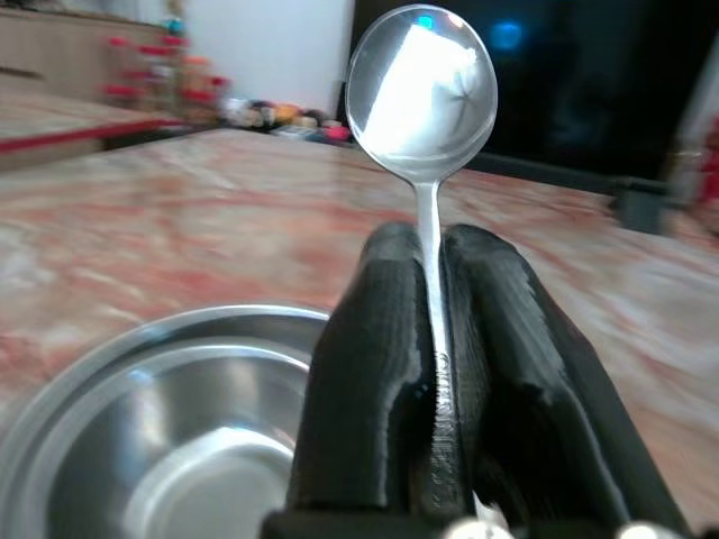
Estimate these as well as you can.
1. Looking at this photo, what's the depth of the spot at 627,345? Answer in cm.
It's 35.1 cm away.
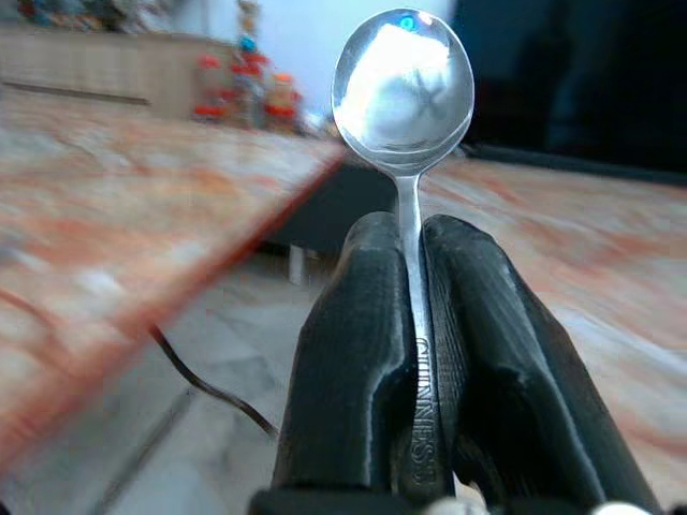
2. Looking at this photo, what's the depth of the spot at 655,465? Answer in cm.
It's 21.5 cm away.
